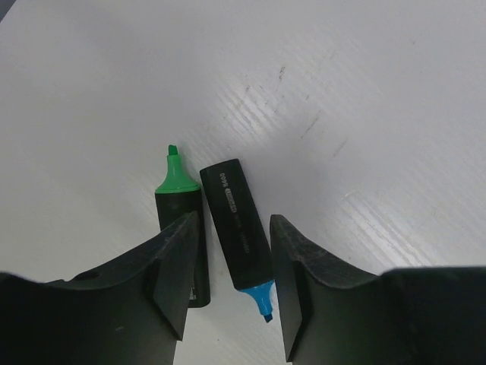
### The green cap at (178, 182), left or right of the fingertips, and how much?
Left 0.032 m.

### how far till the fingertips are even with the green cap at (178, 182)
0.027 m.

